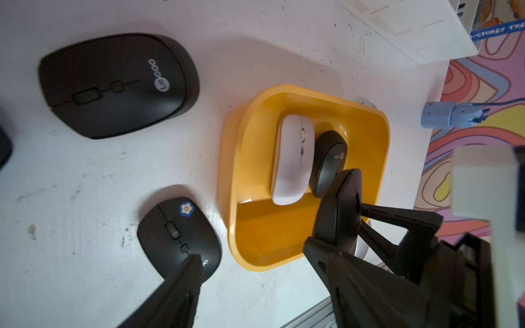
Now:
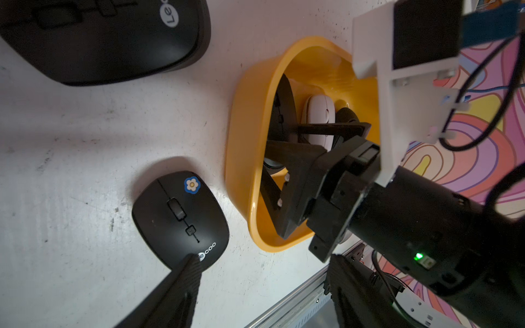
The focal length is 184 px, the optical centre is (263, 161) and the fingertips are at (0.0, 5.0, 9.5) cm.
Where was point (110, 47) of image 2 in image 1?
[121, 111]
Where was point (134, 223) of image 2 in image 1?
[139, 241]
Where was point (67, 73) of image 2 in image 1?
[92, 131]
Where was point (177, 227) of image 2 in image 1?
[173, 245]
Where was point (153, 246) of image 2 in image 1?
[153, 261]
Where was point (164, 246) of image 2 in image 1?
[162, 262]
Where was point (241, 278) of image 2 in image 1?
[240, 297]
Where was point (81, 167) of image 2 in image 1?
[101, 195]
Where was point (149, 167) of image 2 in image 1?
[152, 194]
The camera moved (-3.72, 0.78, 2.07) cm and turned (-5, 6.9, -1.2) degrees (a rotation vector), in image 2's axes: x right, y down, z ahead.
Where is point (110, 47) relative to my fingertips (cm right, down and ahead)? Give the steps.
In image 1: (121, 111)
Lens distortion: small
Without the rotation = (121, 111) rotated by (5, -6.9, 1.2) degrees = (78, 83)
Disparity in y = 83 - 47 = 36 px
Pixels from centre = 83 - 161 = -78 px
Depth = (focal length * move down - pixels from centre * move ahead) / disparity = (184 * 0.78 - (-78) * 2.07) / 36 = (143.52 - (-161.46)) / 36 = 304.98 / 36 = 8.5 cm
Right of the camera ~ -7.1 cm
Down from the camera ~ -4.9 cm
Offset = (right, down, depth) - fingertips = (-7.1, -4.9, 8.5) - (0.0, 5.0, 9.5) = (-7.1, -9.9, -1.0) cm
Between the fingers? no
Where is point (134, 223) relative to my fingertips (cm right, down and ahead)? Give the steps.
In image 1: (139, 241)
Lens distortion: small
Without the rotation = (139, 241) rotated by (5, -6.9, 1.2) degrees = (107, 226)
Disparity in x = 107 - 134 = -27 px
Pixels from centre = 107 - 263 = -156 px
Depth = (focal length * move right - pixels from centre * move ahead) / disparity = (184 * (-3.72) - (-156) * 2.07) / (-27) = (-684.48 - (-322.92)) / (-27) = -361.56 / (-27) = 13.4 cm
Right of the camera ~ -9.4 cm
Down from the camera ~ 4.3 cm
Offset = (right, down, depth) - fingertips = (-9.4, 4.3, 13.4) - (0.0, 5.0, 9.5) = (-9.4, -0.7, 3.9) cm
Between the fingers? no
